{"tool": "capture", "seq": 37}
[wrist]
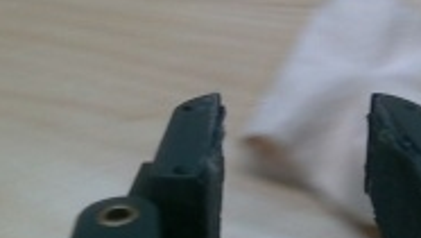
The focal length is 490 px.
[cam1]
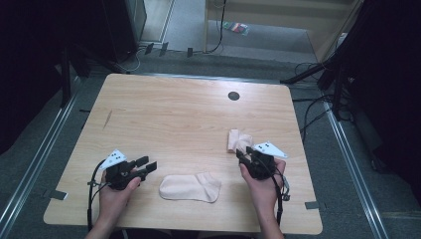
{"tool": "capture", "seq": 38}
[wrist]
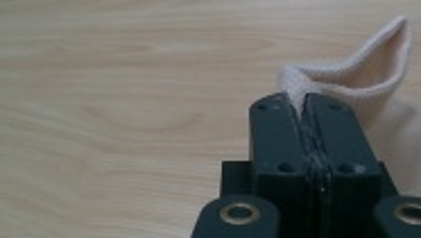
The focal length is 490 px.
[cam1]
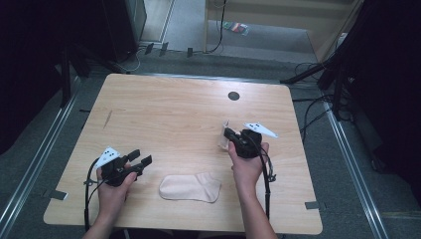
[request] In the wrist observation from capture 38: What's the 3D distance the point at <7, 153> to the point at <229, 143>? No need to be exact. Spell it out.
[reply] Seventeen centimetres.
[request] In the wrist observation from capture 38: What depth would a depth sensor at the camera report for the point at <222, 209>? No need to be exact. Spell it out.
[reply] Seven centimetres.
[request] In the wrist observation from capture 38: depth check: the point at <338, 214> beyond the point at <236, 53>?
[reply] No.
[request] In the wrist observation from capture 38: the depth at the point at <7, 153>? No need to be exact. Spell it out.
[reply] Thirty-five centimetres.
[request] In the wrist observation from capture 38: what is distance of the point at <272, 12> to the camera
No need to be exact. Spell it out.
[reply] Thirty-three centimetres.
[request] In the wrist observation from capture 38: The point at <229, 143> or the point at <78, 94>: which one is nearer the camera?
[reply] The point at <229, 143>.
